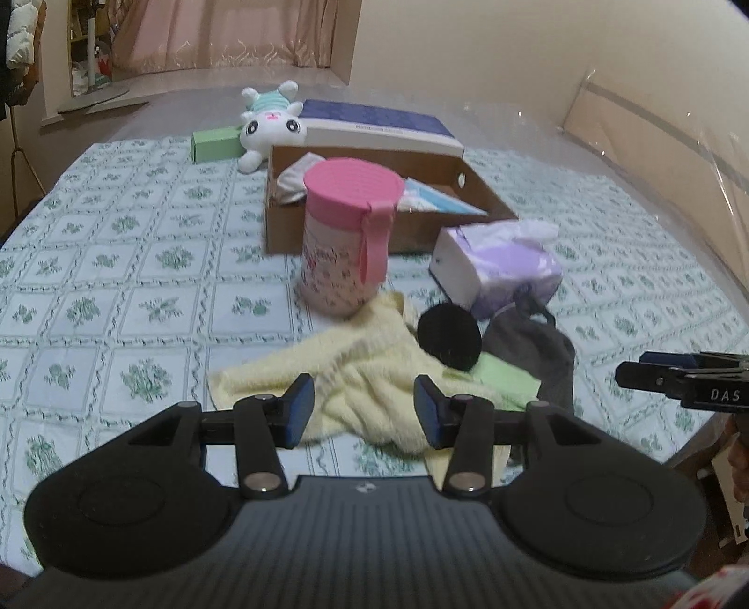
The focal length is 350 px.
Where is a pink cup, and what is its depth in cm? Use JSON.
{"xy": [352, 195], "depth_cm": 28.1}
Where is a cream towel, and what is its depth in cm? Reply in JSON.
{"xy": [365, 362], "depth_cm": 28.2}
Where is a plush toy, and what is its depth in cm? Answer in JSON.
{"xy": [271, 121], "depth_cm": 55.1}
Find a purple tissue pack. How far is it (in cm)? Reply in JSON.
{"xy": [480, 265], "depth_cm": 35.0}
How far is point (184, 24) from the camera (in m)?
1.382
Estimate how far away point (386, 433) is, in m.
0.247
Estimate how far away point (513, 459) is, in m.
0.256
